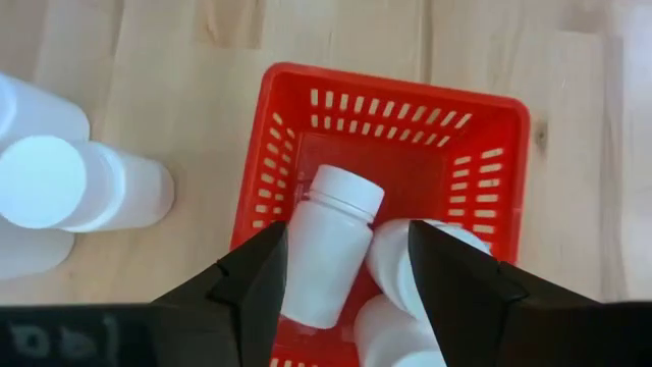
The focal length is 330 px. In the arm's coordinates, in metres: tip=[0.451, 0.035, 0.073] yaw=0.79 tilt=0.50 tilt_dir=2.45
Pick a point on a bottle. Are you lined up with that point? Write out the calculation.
Bottle: at (329, 232)
Where the gripper would land: (351, 234)
Gap right in the image ≈ -0.010 m
Gap up in the image ≈ 0.000 m
Image right, in the arm's axes = (cos(yaw), sin(yaw)) = (cos(0.79), sin(0.79)) = (0.704, 0.710)
Image up, in the arm's axes = (-sin(yaw), cos(yaw)) = (-0.710, 0.704)
Move = gap right * image right + gap up * image up = -0.010 * (0.704, 0.710) + 0.000 * (-0.710, 0.704) = (-0.007, -0.007) m
Goal = tip + move = (0.451, 0.035) + (-0.007, -0.007) = (0.444, 0.028) m
Distance to move = sqrt((-0.007)^2 + (-0.007)^2) = 0.010 m
Lined up (within 0.02 m)? 0.010 < 0.02, so yes
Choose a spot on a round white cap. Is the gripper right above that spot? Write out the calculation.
Round white cap: at (342, 185)
Where the gripper would land: (351, 234)
Gap right in the image ≈ -0.003 m
Gap up in the image ≈ 0.022 m
Image right, in the arm's axes = (cos(yaw), sin(yaw)) = (cos(0.79), sin(0.79)) = (0.704, 0.710)
Image up, in the arm's axes = (-sin(yaw), cos(yaw)) = (-0.710, 0.704)
Move = gap right * image right + gap up * image up = -0.003 * (0.704, 0.710) + 0.022 * (-0.710, 0.704) = (-0.018, 0.013) m
Goal = tip + move = (0.451, 0.035) + (-0.018, 0.013) = (0.433, 0.048) m
Distance to move = sqrt((-0.018)^2 + 0.013^2) = 0.022 m
Lined up (within 0.02 m)? 0.022 >= 0.02, so no
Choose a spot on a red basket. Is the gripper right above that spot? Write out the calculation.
Red basket: at (429, 139)
Where the gripper would land: (351, 234)
Gap right in the image ≈ 0.043 m
Gap up in the image ≈ 0.050 m
Image right, in the arm's axes = (cos(yaw), sin(yaw)) = (cos(0.79), sin(0.79)) = (0.704, 0.710)
Image up, in the arm's axes = (-sin(yaw), cos(yaw)) = (-0.710, 0.704)
Move = gap right * image right + gap up * image up = 0.043 * (0.704, 0.710) + 0.050 * (-0.710, 0.704) = (-0.005, 0.066) m
Goal = tip + move = (0.451, 0.035) + (-0.005, 0.066) = (0.446, 0.101) m
Distance to move = sqrt((-0.005)^2 + 0.066^2) = 0.066 m
Lined up (within 0.02 m)? 0.066 >= 0.02, so no
